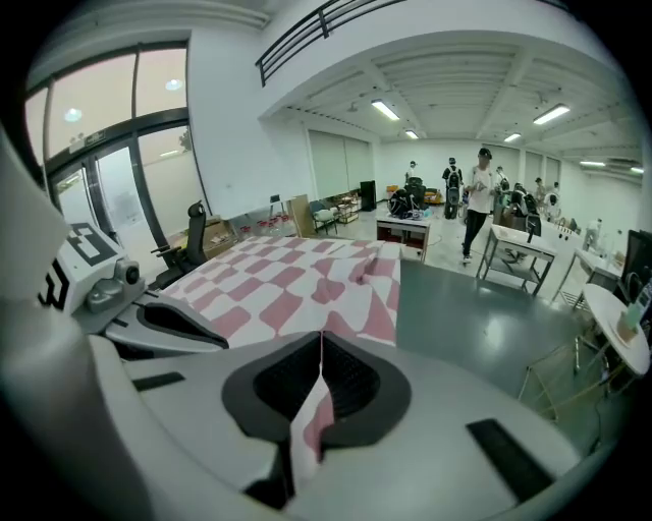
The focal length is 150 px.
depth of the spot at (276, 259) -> Depth: 48.3 cm.
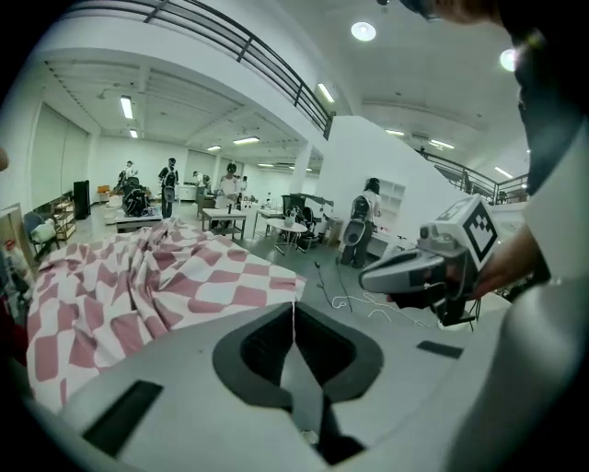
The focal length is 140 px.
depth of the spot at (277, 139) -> Depth: 384.5 cm.
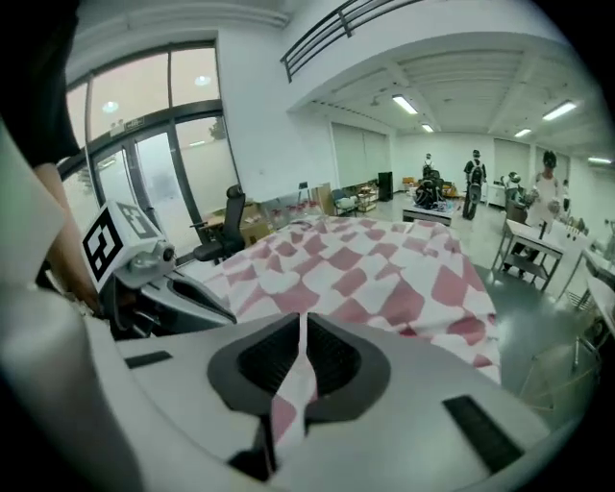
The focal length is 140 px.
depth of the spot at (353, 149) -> Depth: 383.5 cm.
